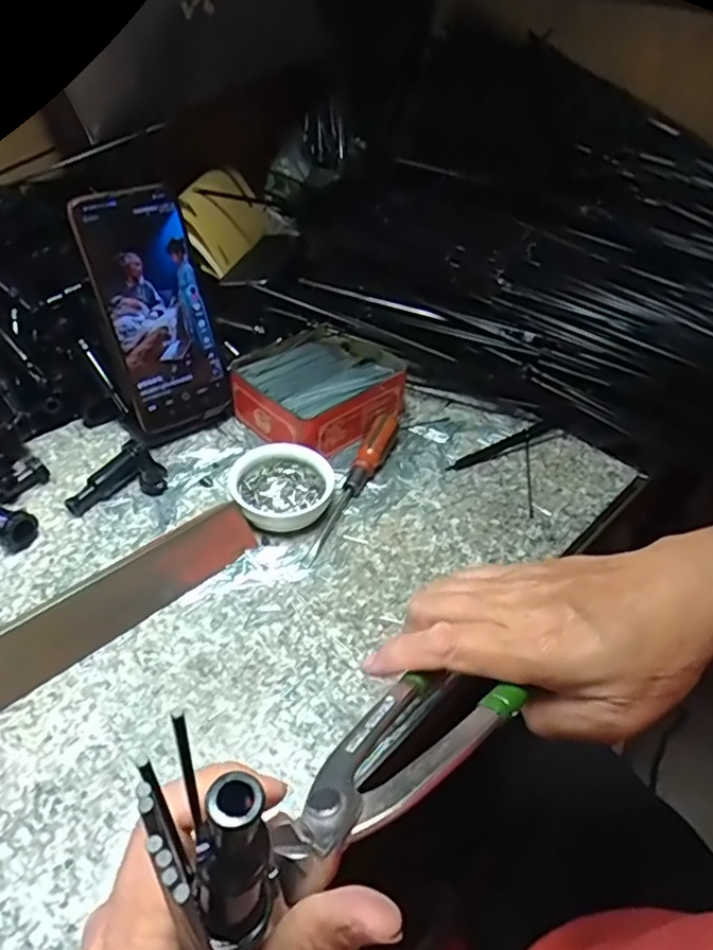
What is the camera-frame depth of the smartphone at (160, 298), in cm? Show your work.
Edge pixels: (117, 190), (191, 432)
True size parallel to the image plane: about 18.6 cm
Size in the image = sqrt((191 - 117)^2 + (432 - 190)^2) = 253 px
Focal length: about 630 px
Depth = focal length * true size / size in the image = 630 * 18.6 / 253 = 46.3 cm
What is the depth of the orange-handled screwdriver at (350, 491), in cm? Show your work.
Edge pixels: (385, 413), (310, 564)
True size parallel to the image plane: about 12.4 cm
Size in the image = sqrt((385 - 310)^2 + (564 - 413)^2) = 169 px
Depth = focal length * true size / size in the image = 630 * 12.4 / 169 = 46.2 cm
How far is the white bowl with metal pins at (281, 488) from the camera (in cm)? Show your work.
Edge pixels: (227, 488), (334, 488)
True size parallel to the image plane: about 7.6 cm
Size in the image = 334 - 227 = 107 px
Depth = focal length * true size / size in the image = 630 * 7.6 / 107 = 44.7 cm
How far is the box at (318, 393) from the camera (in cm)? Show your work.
Edge pixels: (231, 392), (404, 392)
True size parallel to the image plane: about 14.4 cm
Size in the image = 404 - 231 = 173 px
Depth = focal length * true size / size in the image = 630 * 14.4 / 173 = 52.4 cm
